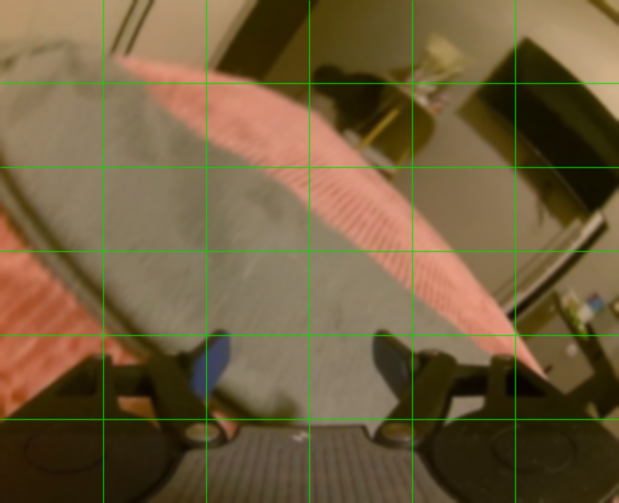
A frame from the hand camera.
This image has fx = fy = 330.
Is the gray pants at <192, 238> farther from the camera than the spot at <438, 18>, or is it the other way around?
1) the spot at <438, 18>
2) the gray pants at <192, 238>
1)
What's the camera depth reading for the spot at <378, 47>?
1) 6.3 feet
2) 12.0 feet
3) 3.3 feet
1)
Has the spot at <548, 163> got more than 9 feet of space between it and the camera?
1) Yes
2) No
2)
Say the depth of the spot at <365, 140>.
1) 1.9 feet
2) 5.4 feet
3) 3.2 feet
2)
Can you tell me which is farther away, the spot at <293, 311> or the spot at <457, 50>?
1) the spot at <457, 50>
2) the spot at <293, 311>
1)
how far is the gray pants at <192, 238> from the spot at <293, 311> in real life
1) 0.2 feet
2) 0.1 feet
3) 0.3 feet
3)
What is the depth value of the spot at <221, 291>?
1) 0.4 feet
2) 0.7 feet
2)
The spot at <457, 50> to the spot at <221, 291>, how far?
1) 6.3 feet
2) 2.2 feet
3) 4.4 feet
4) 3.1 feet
1)
